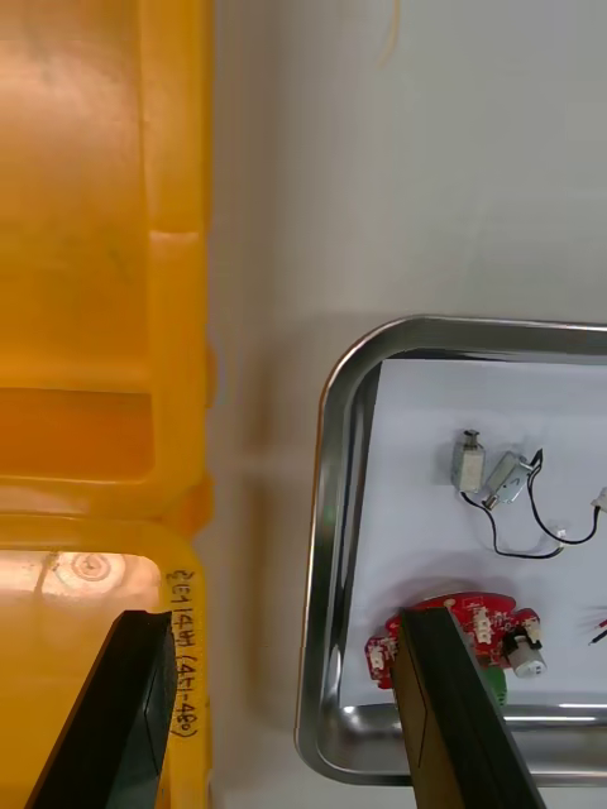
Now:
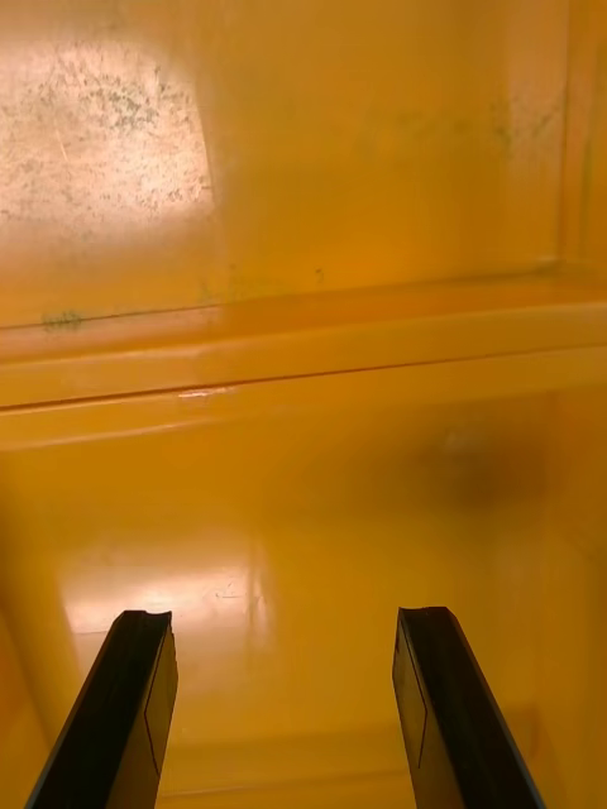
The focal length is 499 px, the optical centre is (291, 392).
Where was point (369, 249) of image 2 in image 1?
out of view
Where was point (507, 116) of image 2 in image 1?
[116, 241]
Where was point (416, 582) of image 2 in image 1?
[61, 661]
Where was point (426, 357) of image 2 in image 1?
out of view
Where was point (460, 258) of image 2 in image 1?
[77, 372]
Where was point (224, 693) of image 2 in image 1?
out of view
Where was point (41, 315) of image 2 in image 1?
out of view
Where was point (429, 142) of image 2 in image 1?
[35, 254]
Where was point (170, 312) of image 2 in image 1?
out of view
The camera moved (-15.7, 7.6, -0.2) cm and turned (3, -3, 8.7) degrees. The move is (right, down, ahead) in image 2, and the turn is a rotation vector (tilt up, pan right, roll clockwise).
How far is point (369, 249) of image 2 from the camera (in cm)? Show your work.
Match in image 1: out of view, so can't triangulate
Depth ≈ 22.0 cm
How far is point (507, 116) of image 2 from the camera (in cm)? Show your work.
Match in image 1: (116, 241)
Lens distortion: small
Corrected for the turn = (116, 241) rotated by (-3, 3, -8.7) degrees = (129, 297)
Disparity in x = 129 − 507 = -378 px
Pixels from centre = 129 − 291 = -162 px
Depth = (focal length × move right − pixels from centre × move ahead) ÷ disparity = (499 × (-15.7) − (-162) × (-0.2)) ÷ (-378) = (-7834.3 − 32.4) ÷ (-378) = -7866.7 ÷ (-378) = 20.8 cm
